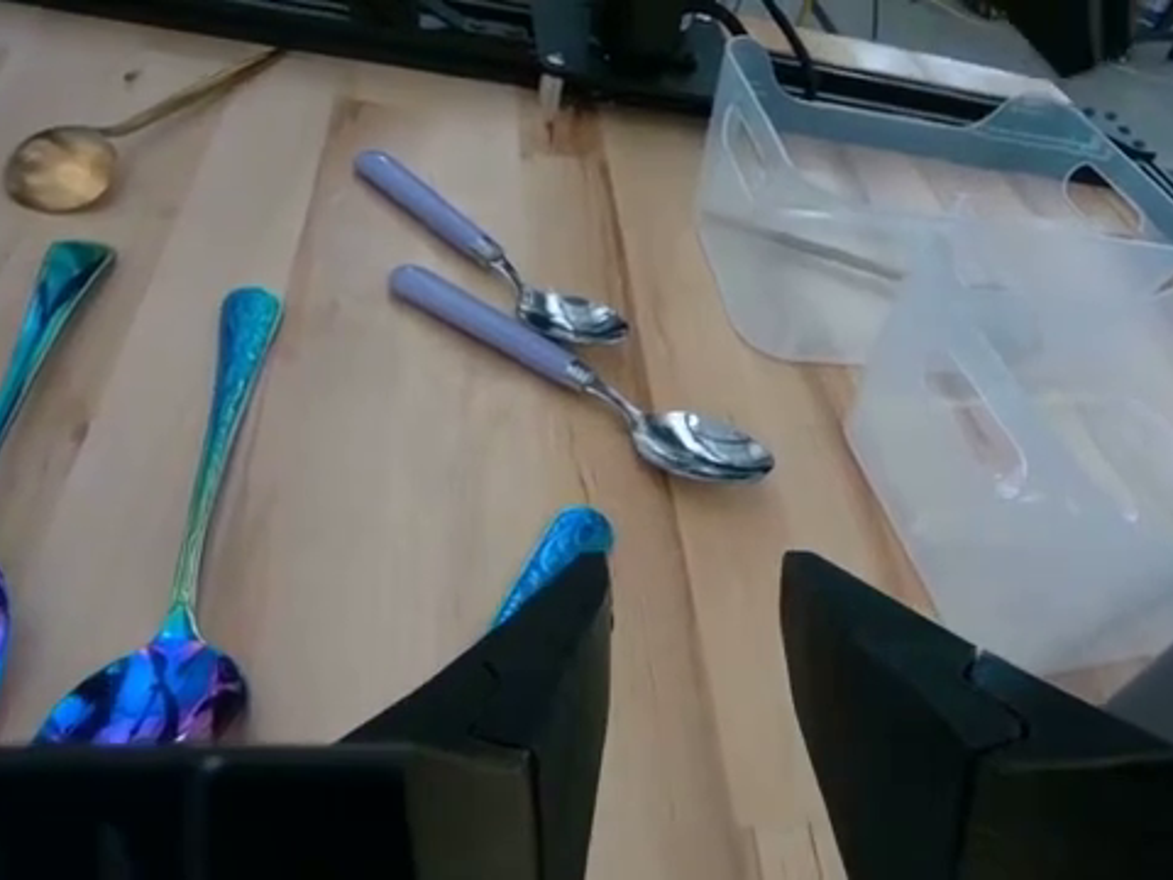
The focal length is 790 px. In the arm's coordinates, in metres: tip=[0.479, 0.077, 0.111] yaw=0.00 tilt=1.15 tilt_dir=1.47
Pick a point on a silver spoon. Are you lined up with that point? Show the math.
Silver spoon: pixel (690, 443)
Where the gripper would land if lowered straight down: (568, 854)
Offset right in the picture ≈ 0.032 m
Offset up in the picture ≈ 0.130 m
Picture right, in the arm's axes = (cos(yaw), sin(yaw)) = (cos(0.00), sin(0.00)) = (1.000, 0.000)
Picture up, in the arm's axes = (-sin(yaw), cos(yaw)) = (0.000, 1.000)
Move = offset right × picture right + offset up × picture up = 0.032 × (1.000, 0.000) + 0.130 × (0.000, 1.000) = (0.032, 0.130) m
Goal = tip + move = (0.479, 0.077) + (0.032, 0.130) = (0.511, 0.207) m
Distance to move = √(0.032² + 0.130²) = 0.134 m
Lined up (within 0.02 m)? 0.134 ≥ 0.02, so no
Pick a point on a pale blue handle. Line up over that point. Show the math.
Pale blue handle: pixel (380, 169)
Where the gripper would land if lowered straight down: (568, 854)
Offset right in the picture ≈ -0.103 m
Offset up in the picture ≈ 0.264 m
Picture right, in the arm's axes = (cos(yaw), sin(yaw)) = (cos(0.00), sin(0.00)) = (1.000, 0.000)
Picture up, in the arm's axes = (-sin(yaw), cos(yaw)) = (0.000, 1.000)
Move = offset right × picture right + offset up × picture up = -0.103 × (1.000, 0.000) + 0.264 × (0.000, 1.000) = (-0.103, 0.264) m
Goal = tip + move = (0.479, 0.077) + (-0.103, 0.264) = (0.376, 0.341) m
Distance to move = √((-0.103)² + 0.264²) = 0.283 m
Lined up before moving (within 0.02 m)? 0.283 ≥ 0.02, so no
